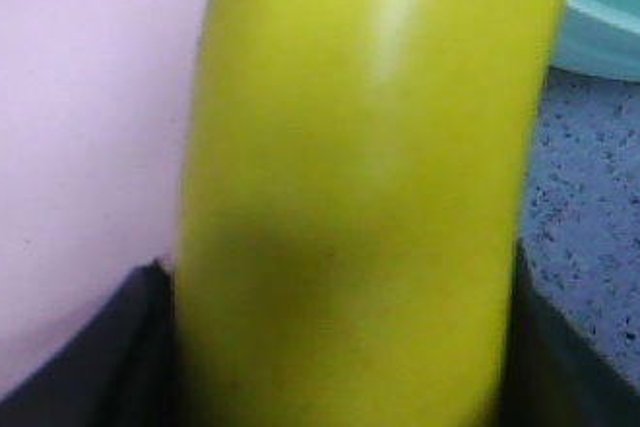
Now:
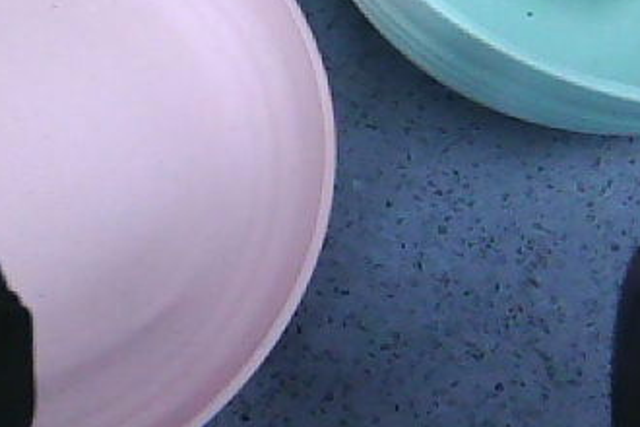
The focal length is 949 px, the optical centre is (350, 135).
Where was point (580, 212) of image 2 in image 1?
[599, 162]
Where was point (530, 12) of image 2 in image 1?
out of view
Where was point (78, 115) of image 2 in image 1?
[66, 48]
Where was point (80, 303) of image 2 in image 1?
[68, 249]
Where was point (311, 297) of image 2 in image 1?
hidden
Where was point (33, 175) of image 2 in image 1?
[18, 112]
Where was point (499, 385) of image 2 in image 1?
hidden
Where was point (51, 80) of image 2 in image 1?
[37, 10]
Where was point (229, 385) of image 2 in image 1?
hidden
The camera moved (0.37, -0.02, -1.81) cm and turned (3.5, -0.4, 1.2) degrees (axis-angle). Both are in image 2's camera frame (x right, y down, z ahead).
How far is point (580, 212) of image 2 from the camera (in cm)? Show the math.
In image 1: (599, 162)
Lens distortion: small
Without the rotation = (599, 162) rotated by (-3.5, 0.4, -1.2) degrees = (608, 215)
Disparity in x = 608 - 580 = 28 px
Pixels from centre = 608 - 350 = 258 px
Depth = (focal length * move right - pixels from centre * move ahead) / disparity = (949 * 0.37 - 258 * (-1.81)) / 28 = (351.13 - (-466.98)) / 28 = 818.11 / 28 = 29.2 cm
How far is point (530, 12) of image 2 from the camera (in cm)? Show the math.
In image 1: out of view, so can't triangulate
Depth ~ 31.0 cm
